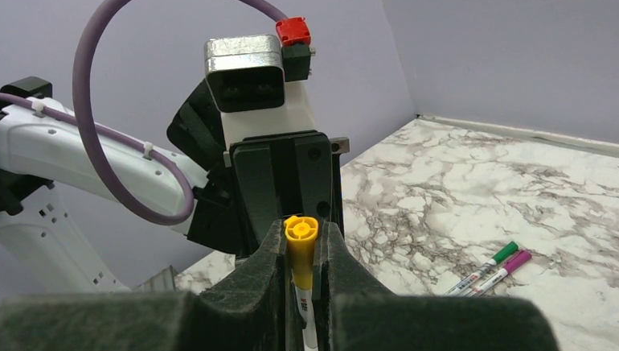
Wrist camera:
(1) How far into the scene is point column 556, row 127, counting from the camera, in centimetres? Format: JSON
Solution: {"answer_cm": 63.1}
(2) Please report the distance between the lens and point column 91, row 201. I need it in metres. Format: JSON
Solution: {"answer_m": 0.691}
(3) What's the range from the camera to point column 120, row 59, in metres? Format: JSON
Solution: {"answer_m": 0.648}
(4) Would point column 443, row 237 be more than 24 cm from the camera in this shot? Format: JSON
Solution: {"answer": true}
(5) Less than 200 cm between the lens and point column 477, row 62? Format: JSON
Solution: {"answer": true}
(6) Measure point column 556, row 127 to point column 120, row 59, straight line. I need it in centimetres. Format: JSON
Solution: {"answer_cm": 81.4}
